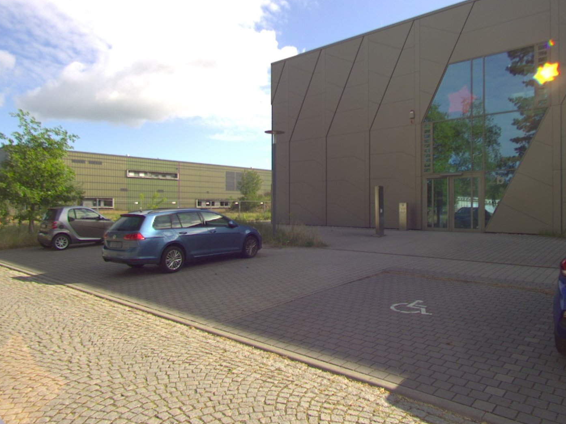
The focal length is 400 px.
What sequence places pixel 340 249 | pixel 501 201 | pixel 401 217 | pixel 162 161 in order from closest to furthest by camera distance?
1. pixel 340 249
2. pixel 501 201
3. pixel 401 217
4. pixel 162 161

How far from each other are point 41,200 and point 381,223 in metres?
15.0

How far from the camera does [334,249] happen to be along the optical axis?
13.2m

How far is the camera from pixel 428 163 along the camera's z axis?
18459 mm

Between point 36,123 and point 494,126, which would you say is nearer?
point 36,123

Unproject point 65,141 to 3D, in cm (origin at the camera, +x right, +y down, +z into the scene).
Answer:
(-945, -299, 1773)

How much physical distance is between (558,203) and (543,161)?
1645 mm

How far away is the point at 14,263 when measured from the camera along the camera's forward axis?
1189 centimetres

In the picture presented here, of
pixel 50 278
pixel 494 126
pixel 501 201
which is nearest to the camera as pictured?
pixel 50 278

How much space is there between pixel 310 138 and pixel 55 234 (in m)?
13.7

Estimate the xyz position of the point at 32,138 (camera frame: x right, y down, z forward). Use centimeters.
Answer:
(-1075, -309, 1757)

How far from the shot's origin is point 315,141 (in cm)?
2282

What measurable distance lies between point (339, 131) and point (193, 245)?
45.5 feet

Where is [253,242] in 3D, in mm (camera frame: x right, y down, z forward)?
(-847, 854, 11700)

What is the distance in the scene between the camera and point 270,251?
1302cm

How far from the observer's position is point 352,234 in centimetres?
1793

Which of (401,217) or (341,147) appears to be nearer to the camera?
(401,217)

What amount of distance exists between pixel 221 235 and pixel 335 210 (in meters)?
12.2

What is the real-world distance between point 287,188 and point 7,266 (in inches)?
601

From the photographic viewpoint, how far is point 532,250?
37.4ft

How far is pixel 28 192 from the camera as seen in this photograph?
17.0 meters

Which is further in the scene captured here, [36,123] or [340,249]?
[36,123]

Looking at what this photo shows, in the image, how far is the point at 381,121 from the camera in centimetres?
2002
